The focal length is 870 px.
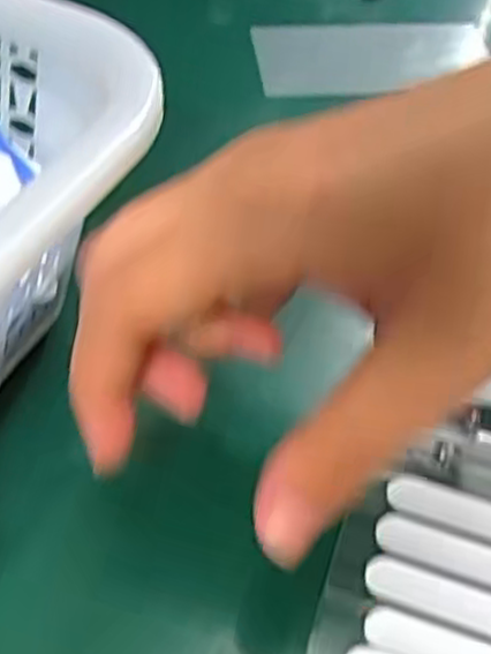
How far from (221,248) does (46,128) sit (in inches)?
3.99

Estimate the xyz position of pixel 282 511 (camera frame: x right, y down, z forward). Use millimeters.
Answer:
(8, 40, 190)

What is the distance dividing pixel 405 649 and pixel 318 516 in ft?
0.122

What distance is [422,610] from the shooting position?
20.4cm

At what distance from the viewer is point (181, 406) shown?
0.209 meters

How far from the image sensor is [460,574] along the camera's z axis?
210 millimetres

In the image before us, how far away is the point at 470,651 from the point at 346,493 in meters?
0.046

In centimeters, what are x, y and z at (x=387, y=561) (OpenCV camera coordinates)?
(3.3, 5.5, 21.1)

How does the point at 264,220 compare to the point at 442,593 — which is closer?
the point at 264,220

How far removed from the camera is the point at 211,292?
17.7cm

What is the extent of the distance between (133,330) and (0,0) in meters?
0.122

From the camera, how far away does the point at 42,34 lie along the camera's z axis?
0.239 meters

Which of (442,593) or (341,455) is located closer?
(341,455)

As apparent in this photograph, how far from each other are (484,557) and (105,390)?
99 mm

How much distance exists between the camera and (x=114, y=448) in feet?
0.648

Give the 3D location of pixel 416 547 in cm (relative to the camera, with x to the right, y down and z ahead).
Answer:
(4.1, 5.2, 21.4)

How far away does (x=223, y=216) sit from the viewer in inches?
6.77

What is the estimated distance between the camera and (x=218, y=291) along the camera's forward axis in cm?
17.7

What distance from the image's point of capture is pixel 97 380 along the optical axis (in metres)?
0.188
